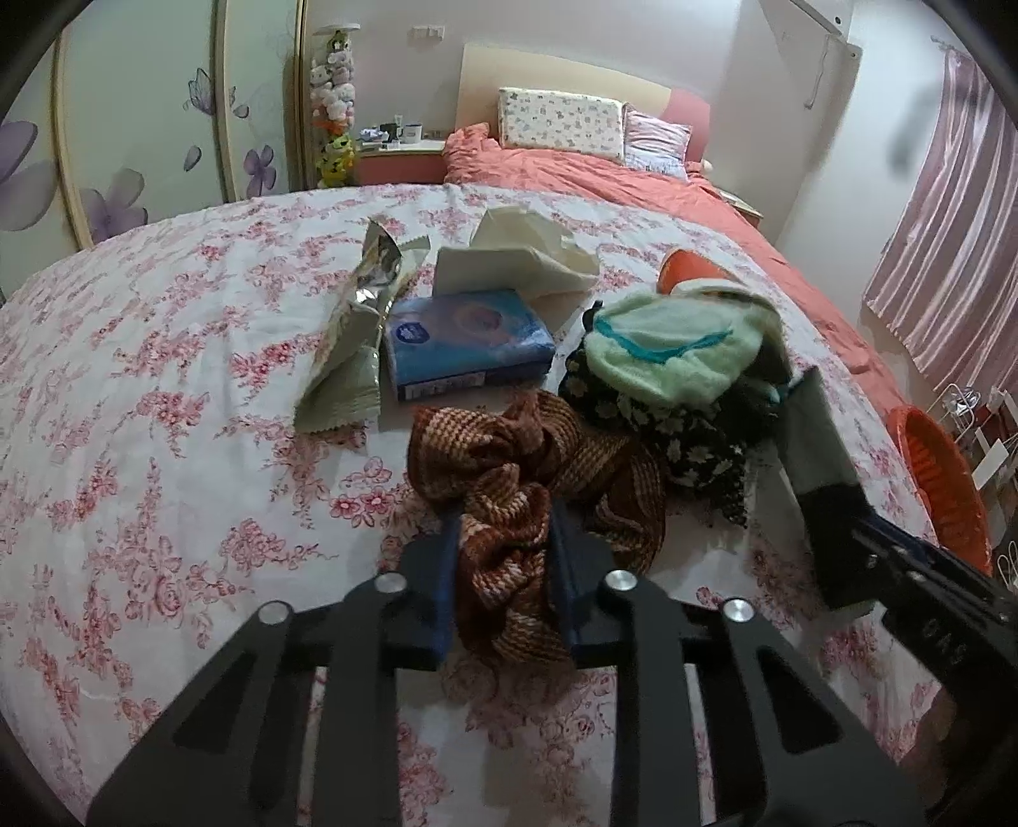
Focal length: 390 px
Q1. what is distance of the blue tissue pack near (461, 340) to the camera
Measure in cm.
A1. 16.6 cm

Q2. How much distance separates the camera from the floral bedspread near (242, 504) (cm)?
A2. 12.3 cm

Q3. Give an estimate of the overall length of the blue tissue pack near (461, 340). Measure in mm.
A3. 72 mm

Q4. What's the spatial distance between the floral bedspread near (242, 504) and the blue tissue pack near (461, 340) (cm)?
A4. 11.4 cm

